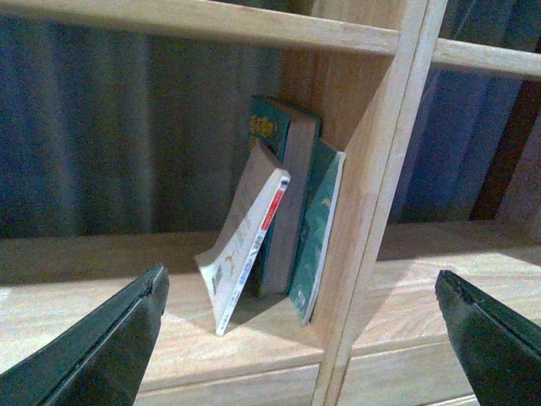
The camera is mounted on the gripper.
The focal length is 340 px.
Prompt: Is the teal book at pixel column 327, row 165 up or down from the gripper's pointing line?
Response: down

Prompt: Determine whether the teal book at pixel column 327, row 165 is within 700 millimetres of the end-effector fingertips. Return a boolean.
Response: true

